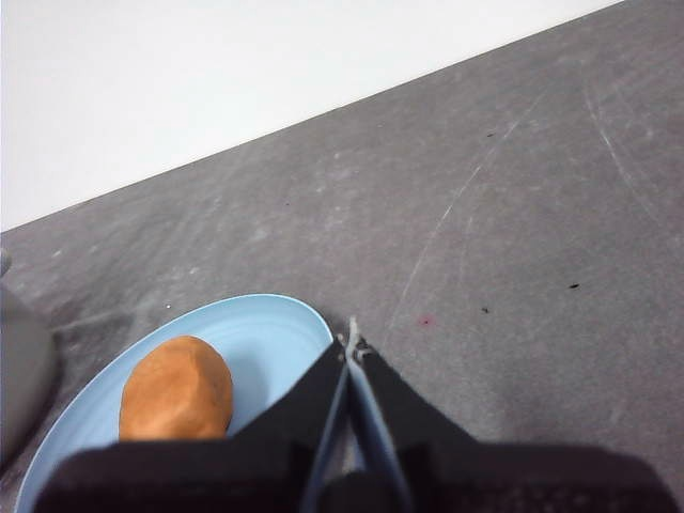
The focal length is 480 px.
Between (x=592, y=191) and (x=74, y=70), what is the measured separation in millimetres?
733

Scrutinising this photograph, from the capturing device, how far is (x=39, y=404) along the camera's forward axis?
0.353 m

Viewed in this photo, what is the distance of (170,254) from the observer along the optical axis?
1.737ft

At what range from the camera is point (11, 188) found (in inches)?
33.02

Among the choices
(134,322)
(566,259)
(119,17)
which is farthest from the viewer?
(119,17)

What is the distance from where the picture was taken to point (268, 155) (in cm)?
67.7

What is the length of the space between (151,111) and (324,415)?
2.548ft

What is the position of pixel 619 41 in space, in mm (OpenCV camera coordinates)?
(299, -239, 539)

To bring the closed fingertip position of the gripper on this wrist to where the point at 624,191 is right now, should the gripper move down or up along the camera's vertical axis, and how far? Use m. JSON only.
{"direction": "up", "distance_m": 0.069}

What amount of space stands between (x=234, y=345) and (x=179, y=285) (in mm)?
146

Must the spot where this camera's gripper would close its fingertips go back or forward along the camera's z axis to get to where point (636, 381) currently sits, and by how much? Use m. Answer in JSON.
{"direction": "forward", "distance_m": 0.089}

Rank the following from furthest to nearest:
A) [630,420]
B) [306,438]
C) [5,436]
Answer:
1. [5,436]
2. [630,420]
3. [306,438]

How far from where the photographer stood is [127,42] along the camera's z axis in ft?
2.280

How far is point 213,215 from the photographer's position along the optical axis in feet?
1.889

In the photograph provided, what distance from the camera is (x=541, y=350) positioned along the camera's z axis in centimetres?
25.4

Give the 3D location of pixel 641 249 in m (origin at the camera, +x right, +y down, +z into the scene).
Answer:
(0.171, -0.003, 0.284)

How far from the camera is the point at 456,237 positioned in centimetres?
36.0

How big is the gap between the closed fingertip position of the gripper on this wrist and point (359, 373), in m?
0.029

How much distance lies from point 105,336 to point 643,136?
48.1 centimetres

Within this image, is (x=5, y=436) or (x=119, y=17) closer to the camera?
(x=5, y=436)

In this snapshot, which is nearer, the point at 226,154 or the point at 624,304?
the point at 624,304

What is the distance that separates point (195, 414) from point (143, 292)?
0.882 ft

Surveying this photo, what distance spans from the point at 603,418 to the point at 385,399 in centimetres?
16.7

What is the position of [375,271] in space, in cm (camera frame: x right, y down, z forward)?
(1.9, 1.3, 36.5)

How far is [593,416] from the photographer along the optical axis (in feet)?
0.712

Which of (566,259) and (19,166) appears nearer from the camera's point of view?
(566,259)

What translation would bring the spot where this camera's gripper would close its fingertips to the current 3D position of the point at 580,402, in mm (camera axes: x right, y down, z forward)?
(107, 42, 91)
